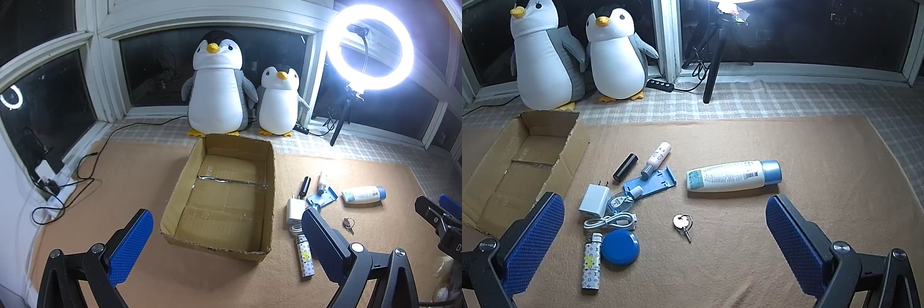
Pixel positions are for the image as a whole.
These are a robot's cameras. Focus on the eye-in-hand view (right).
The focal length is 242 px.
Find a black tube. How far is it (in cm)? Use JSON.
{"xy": [625, 167], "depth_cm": 37.9}
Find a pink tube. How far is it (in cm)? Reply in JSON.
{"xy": [657, 159], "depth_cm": 38.2}
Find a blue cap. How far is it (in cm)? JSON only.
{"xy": [773, 171], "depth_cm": 32.7}
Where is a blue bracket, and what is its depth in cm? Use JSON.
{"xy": [653, 183], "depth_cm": 36.4}
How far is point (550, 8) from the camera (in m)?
0.437
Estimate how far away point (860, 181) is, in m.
0.312
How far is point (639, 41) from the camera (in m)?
0.495
